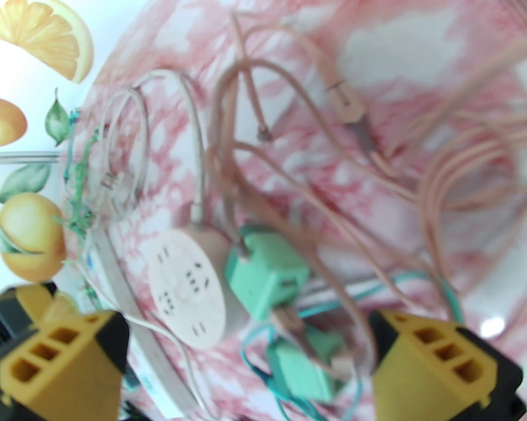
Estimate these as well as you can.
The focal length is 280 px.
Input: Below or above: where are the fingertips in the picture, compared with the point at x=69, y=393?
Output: above
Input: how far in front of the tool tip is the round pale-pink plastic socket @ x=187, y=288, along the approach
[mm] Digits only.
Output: 85
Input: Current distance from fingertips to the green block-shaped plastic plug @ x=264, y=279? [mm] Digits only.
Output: 47
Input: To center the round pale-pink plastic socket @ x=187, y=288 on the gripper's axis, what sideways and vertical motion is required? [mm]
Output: left by 47 / down by 64
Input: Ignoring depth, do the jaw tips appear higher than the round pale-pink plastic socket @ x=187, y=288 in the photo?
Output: no
